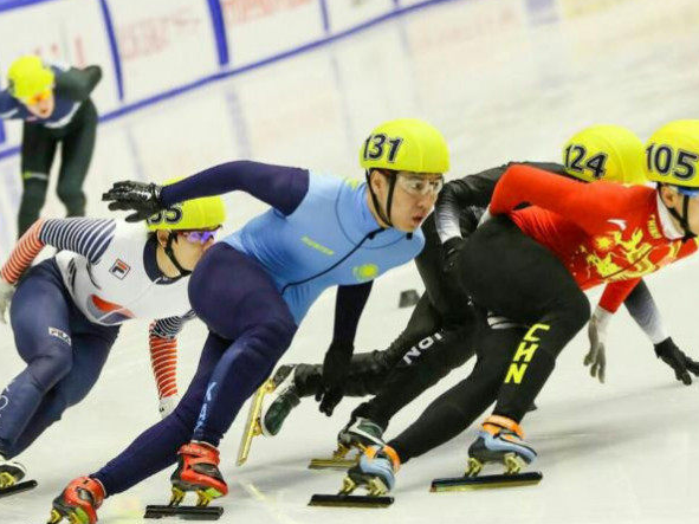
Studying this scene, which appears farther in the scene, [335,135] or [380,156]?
[335,135]

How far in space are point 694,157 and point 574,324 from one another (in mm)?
708

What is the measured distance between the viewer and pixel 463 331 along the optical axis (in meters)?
10.5

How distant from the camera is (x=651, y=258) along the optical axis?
30.1 feet

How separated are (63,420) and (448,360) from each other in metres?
2.18

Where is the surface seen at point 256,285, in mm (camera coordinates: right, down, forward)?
(-286, 72, 9021)

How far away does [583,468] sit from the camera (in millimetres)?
8788

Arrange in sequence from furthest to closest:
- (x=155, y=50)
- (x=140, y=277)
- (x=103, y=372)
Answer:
(x=155, y=50), (x=103, y=372), (x=140, y=277)

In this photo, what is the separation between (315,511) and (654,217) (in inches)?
53.4

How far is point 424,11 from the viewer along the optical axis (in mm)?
41134

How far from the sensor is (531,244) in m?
9.34

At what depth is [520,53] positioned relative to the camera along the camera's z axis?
2995 centimetres

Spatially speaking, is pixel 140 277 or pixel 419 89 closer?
pixel 140 277

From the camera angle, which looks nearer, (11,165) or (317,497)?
(317,497)

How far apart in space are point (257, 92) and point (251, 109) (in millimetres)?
2143

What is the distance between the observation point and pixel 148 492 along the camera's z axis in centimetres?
993

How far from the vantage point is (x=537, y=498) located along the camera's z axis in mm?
8341

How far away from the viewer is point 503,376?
9153mm

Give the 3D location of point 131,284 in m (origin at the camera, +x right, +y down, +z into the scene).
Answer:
(-0.82, 0.08, 11.09)

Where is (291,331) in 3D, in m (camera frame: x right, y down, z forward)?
(-0.18, 0.21, 8.92)

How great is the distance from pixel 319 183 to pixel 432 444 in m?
0.88

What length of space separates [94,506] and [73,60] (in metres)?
19.4

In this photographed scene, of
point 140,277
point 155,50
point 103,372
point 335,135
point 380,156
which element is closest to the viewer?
point 380,156
